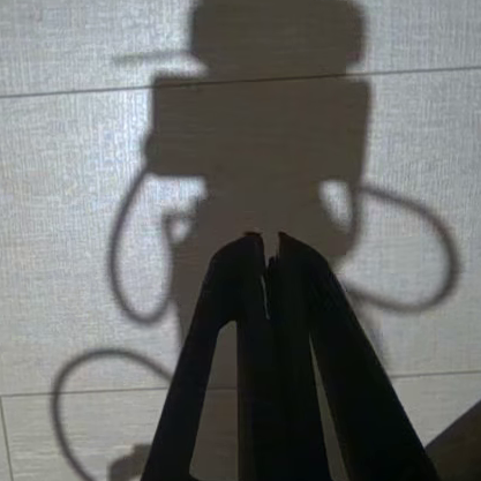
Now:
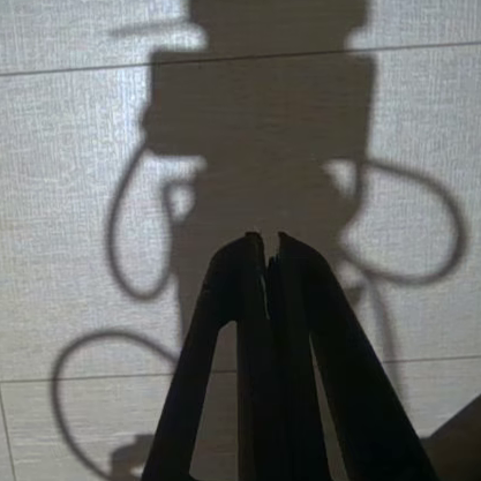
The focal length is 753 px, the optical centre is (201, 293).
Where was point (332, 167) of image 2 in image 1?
[327, 187]
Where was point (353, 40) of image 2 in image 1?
[347, 65]
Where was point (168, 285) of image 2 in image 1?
[168, 308]
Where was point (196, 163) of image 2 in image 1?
[196, 185]
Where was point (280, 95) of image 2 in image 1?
[277, 116]
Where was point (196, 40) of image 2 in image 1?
[196, 65]
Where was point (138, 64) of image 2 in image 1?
[140, 86]
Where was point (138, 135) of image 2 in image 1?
[140, 156]
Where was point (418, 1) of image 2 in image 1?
[408, 28]
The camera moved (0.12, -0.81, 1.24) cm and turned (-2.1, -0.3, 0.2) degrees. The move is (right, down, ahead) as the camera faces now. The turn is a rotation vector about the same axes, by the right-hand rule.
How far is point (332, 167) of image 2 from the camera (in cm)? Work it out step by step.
Match in image 1: (327, 187)
Lens distortion: small
Corrected for the turn = (327, 187) rotated by (2.1, 0.3, -0.2) degrees = (331, 158)
Disparity in y = 158 - 167 = -9 px, too small to triangulate
Estimated depth ≈ 45.3 cm
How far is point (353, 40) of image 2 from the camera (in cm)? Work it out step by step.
Match in image 1: (347, 65)
Lens distortion: small
Corrected for the turn = (347, 65) rotated by (2.1, 0.3, -0.2) degrees = (352, 34)
Disparity in y = 34 - 40 = -6 px, too small to triangulate
Estimated depth ≈ 42.9 cm
